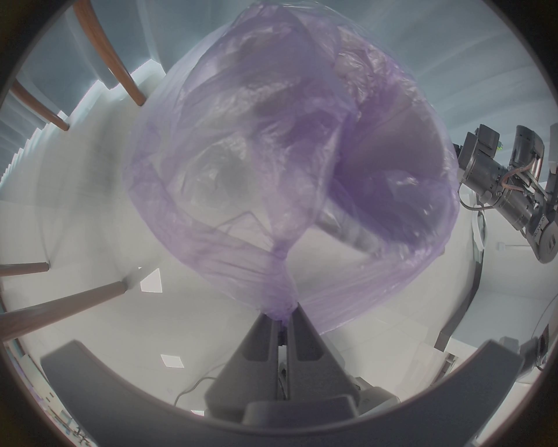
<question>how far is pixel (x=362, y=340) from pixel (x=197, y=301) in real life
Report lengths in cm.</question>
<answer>44 cm</answer>
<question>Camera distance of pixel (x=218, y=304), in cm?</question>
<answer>26 cm</answer>
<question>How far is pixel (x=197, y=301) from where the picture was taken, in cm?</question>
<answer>25 cm</answer>
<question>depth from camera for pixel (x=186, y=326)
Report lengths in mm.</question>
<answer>233 mm</answer>
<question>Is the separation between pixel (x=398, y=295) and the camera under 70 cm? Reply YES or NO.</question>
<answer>YES</answer>
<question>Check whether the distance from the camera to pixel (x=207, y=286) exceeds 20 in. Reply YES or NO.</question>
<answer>NO</answer>
